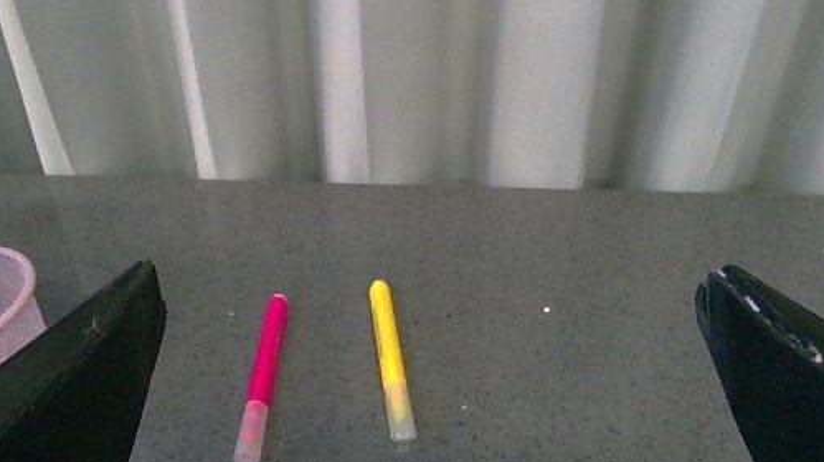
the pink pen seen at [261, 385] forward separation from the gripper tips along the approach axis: 8 in
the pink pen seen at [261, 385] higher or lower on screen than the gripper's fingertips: lower
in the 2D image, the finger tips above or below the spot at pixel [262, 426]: above
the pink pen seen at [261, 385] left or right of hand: left
